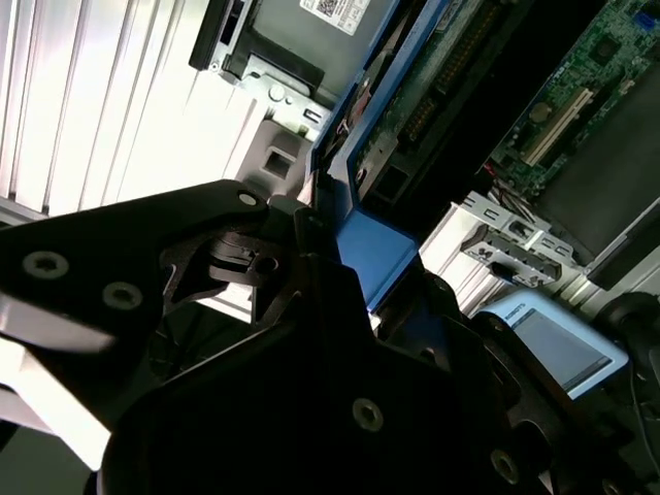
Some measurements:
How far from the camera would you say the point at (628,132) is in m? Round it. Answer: 0.38 metres.
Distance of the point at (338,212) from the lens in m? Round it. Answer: 0.13 metres.
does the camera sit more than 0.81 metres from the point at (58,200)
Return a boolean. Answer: False
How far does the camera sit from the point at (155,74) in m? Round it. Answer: 0.42 metres.
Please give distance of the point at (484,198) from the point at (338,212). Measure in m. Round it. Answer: 0.19 metres.
